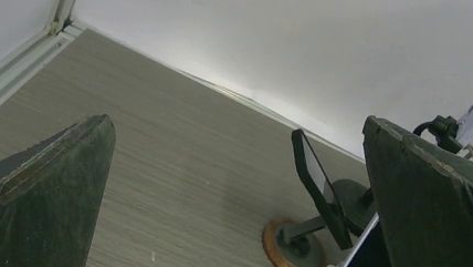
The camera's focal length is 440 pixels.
Measuring in pixels up from the bottom edge of the photo, is the black phone @ (318, 187) at a lesser height than the white-cased phone @ (374, 265)? No
Which half of the photo would a careless crop have to discard to lose the black phone @ (318, 187), right or left? Right
